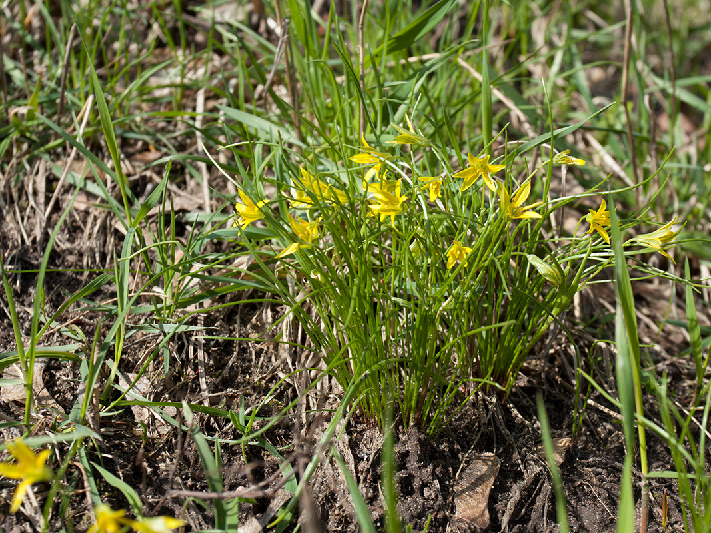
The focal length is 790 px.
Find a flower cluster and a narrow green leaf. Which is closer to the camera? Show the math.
Flower cluster: pixel (396, 201), depth ≈ 35.6 cm
Narrow green leaf: pixel (694, 328), depth ≈ 42.8 cm
Depths: 35.6 < 42.8
Answer: flower cluster
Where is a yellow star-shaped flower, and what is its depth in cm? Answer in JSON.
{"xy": [315, 192], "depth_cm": 37.8}
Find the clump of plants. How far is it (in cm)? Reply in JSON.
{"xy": [426, 264], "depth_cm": 37.0}
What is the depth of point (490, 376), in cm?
41.9
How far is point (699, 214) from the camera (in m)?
0.570
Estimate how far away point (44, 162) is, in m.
0.528
